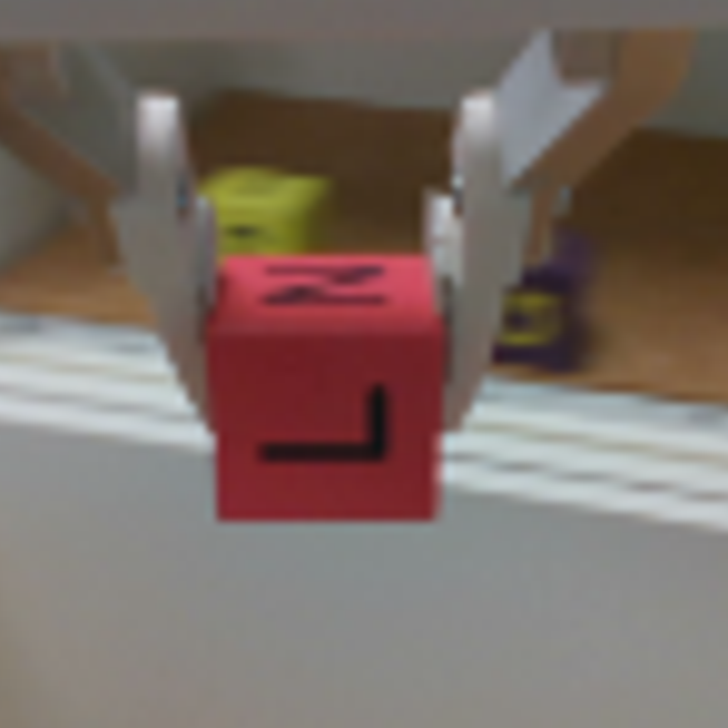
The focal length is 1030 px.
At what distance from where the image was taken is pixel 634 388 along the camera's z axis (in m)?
0.31

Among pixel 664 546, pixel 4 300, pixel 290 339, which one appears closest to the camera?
pixel 290 339

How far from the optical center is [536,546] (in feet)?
0.93

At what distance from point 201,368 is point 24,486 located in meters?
0.17

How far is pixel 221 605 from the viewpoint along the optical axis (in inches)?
12.63

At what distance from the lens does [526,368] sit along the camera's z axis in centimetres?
31.8

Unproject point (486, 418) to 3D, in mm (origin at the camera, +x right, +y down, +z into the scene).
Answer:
(36, 16, 305)

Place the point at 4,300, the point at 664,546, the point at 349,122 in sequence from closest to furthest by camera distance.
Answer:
the point at 664,546 < the point at 4,300 < the point at 349,122

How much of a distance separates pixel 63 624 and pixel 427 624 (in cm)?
12.1

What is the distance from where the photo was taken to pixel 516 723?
1.032 feet

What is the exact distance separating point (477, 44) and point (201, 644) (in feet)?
0.92

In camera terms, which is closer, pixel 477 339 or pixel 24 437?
pixel 477 339

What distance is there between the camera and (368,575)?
0.30m

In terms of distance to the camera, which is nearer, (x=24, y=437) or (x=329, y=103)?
(x=24, y=437)

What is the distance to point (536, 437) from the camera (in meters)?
0.30

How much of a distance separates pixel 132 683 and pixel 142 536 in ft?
0.20

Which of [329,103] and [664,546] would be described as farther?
[329,103]

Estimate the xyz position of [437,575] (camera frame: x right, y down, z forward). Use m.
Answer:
(0.021, 0.061, 0.297)

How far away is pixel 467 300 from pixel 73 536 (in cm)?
20.0

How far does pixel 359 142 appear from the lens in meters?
0.45

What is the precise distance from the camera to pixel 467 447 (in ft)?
0.97

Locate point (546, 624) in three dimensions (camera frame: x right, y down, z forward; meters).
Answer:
(0.052, 0.075, 0.296)

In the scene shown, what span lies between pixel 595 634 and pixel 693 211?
0.19 m
